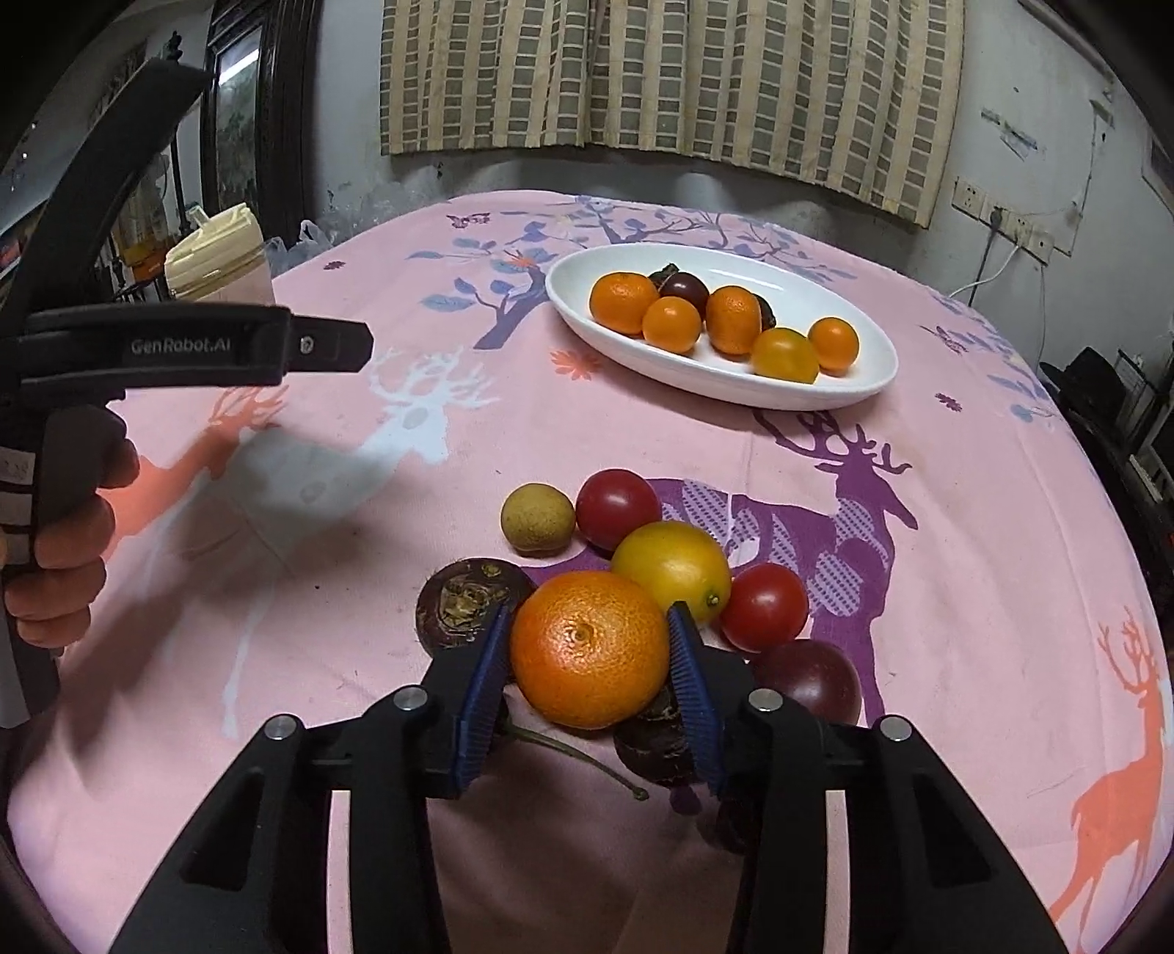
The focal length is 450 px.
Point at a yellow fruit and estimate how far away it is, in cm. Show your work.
Pixel: (672, 562)
Endpoints: (633, 531), (726, 604)
Size in pixels = √((726 - 633)² + (604 - 531)²) = 118 px
Real size ≈ 3.6 cm
Depth = focal length × real size / size in pixels = 450 × 3.6 / 118 = 13.7 cm
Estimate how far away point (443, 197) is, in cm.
105.6
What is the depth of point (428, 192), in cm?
105.6
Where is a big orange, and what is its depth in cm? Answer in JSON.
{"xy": [591, 650], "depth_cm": 10.4}
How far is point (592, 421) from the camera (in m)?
0.223
